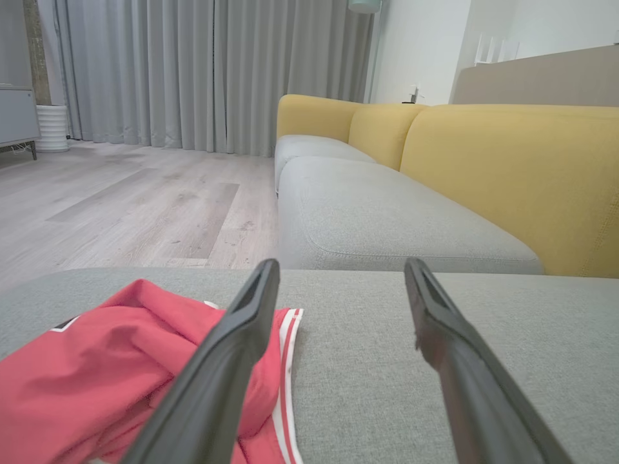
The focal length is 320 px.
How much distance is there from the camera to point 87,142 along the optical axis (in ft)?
10.910

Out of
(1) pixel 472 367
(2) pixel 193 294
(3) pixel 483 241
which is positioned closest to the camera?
(1) pixel 472 367

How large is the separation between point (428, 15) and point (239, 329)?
101.17 inches

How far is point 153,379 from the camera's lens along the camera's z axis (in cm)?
17.3

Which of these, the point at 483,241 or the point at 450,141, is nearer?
the point at 483,241

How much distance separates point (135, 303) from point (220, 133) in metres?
3.547

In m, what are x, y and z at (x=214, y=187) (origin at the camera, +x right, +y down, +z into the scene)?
(-0.620, -0.289, 2.162)

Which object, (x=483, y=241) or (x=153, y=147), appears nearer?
(x=483, y=241)

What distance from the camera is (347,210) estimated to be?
2.427 ft

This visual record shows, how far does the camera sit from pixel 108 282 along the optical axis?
0.378 metres

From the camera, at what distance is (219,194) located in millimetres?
2056

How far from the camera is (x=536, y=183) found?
0.748m

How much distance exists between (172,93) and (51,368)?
3686 mm

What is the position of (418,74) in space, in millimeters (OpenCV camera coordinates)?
(757, -1092, 2142)

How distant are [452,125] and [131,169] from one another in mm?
2239

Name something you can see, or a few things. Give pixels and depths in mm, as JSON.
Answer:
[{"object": "yellow backrest", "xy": [560, 181], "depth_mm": 677}, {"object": "garment", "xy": [89, 360], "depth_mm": 167}]

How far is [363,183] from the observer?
103.0 centimetres

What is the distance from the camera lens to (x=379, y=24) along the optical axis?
3.068 metres
